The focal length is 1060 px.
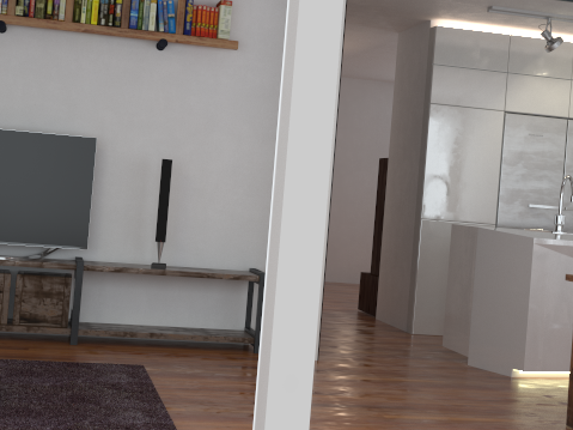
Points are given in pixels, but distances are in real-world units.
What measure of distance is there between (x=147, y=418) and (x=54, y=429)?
0.45 meters

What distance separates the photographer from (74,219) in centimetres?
663

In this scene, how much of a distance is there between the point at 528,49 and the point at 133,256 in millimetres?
3719

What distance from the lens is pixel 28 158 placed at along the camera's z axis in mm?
6550

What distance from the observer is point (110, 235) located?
22.5 feet

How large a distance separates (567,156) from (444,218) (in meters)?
1.18

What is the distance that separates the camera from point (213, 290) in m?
7.03

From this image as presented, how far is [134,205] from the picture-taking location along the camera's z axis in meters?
6.90

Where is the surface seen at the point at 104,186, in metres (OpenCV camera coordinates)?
(-1.17, -0.19, 6.85)

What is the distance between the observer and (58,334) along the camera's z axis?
6.82 meters

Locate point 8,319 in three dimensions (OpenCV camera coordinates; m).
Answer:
(-1.74, 0.65, 6.71)

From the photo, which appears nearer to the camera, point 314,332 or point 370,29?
point 314,332

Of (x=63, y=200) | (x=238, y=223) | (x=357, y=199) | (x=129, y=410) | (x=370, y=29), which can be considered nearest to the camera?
(x=129, y=410)

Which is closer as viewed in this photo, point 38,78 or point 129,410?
point 129,410

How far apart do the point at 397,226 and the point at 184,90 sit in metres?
2.69

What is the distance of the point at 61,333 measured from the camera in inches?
255

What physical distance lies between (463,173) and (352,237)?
4.69 metres

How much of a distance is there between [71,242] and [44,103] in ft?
2.98

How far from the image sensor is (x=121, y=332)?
6567 millimetres

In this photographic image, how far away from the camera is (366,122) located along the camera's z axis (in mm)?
13030

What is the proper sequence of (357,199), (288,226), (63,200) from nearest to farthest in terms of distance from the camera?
(288,226) < (63,200) < (357,199)

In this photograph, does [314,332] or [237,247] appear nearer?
[314,332]

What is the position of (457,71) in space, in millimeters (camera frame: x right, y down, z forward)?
(1361, -1142, 8392)
